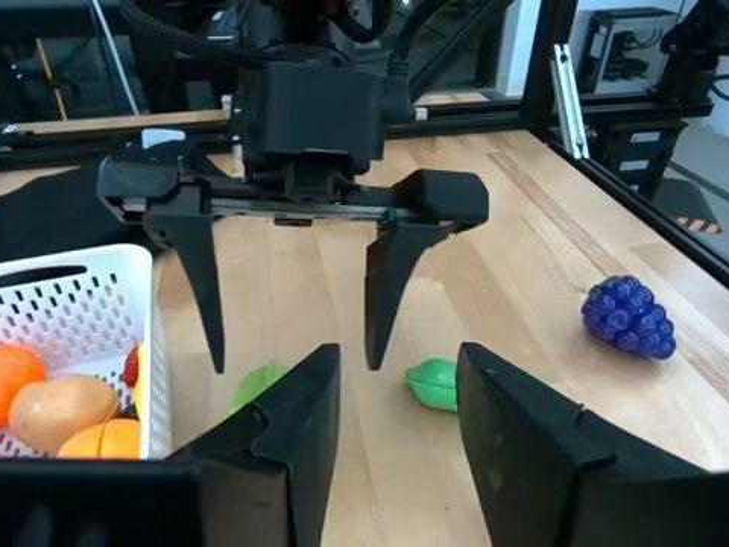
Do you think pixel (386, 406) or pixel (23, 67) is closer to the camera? pixel (386, 406)
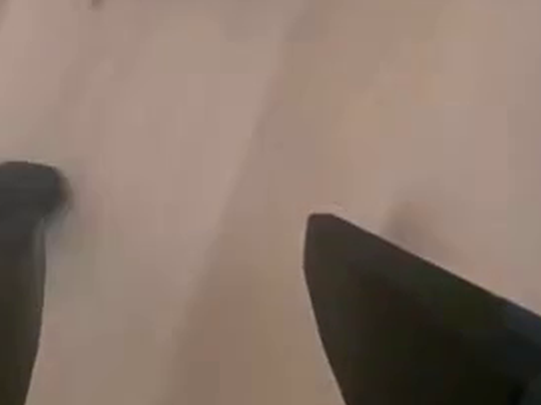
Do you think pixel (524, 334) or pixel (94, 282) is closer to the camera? pixel (524, 334)
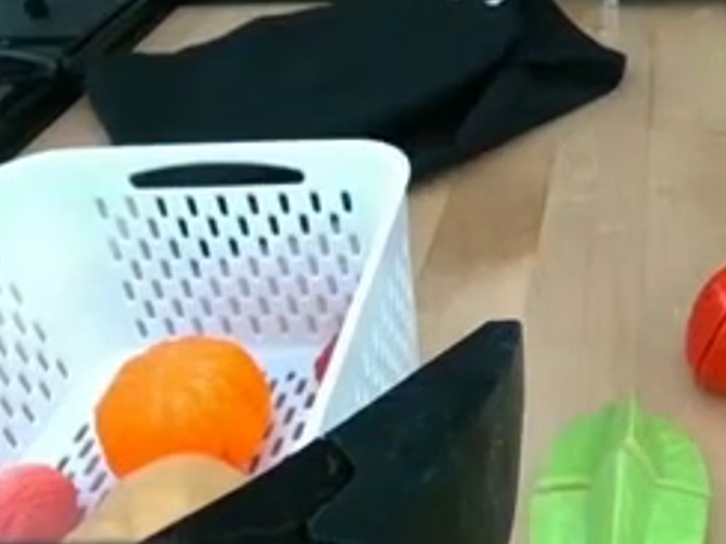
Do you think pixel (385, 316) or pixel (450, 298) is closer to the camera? pixel (385, 316)
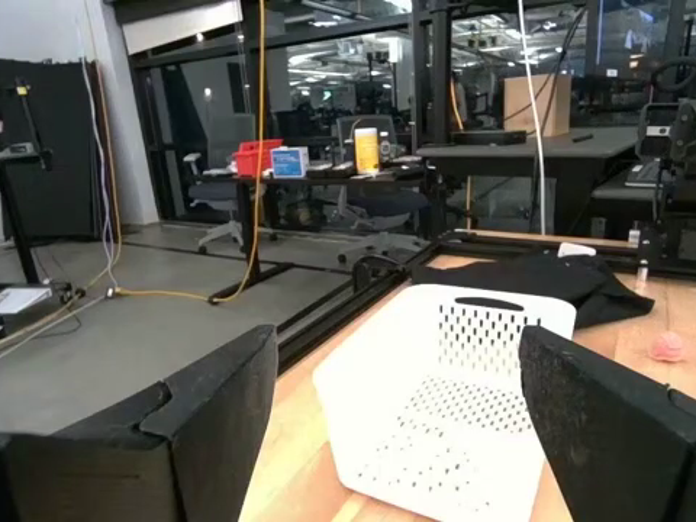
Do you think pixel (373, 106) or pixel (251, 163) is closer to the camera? pixel (251, 163)
